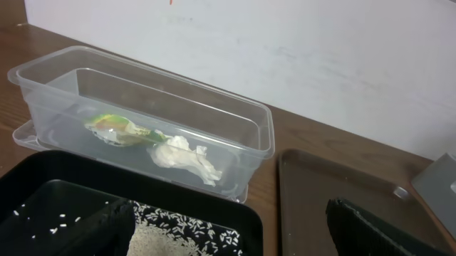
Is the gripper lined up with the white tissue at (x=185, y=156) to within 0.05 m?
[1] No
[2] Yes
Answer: [1] No
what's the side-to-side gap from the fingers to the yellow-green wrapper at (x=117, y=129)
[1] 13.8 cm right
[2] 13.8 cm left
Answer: [2] 13.8 cm left
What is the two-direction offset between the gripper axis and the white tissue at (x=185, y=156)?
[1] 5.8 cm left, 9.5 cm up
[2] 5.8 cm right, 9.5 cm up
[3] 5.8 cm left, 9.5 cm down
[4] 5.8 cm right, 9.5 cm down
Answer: [3] 5.8 cm left, 9.5 cm down
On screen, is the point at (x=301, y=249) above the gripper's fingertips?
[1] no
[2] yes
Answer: [1] no
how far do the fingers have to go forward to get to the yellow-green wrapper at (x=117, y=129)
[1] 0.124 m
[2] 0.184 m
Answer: [2] 0.184 m
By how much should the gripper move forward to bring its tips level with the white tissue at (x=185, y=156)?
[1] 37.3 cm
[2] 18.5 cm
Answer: [2] 18.5 cm
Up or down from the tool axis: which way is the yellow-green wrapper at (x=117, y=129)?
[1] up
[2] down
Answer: [2] down
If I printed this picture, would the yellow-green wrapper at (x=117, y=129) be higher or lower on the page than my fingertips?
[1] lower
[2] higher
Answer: [2] higher
